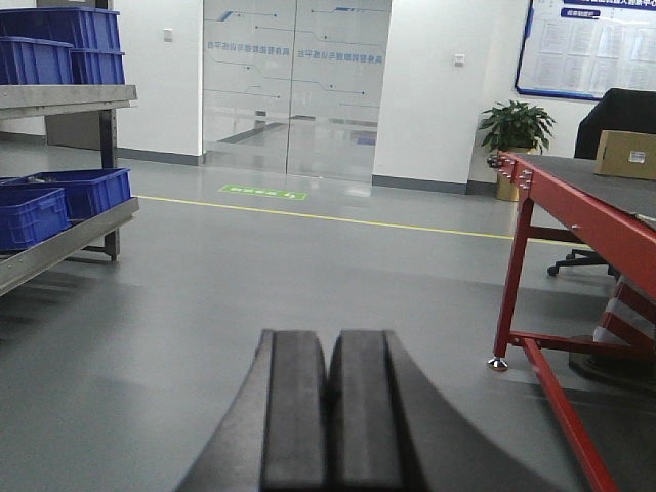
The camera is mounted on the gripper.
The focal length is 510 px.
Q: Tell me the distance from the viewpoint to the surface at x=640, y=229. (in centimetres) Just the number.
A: 90.8
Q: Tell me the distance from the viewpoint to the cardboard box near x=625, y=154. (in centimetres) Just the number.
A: 134.6
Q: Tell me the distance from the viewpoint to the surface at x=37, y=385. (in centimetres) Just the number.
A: 152.1
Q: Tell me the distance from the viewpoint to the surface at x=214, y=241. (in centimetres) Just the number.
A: 306.7
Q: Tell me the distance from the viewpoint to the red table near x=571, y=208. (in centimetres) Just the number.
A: 112.9
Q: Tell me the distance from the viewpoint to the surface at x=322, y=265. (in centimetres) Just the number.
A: 282.6
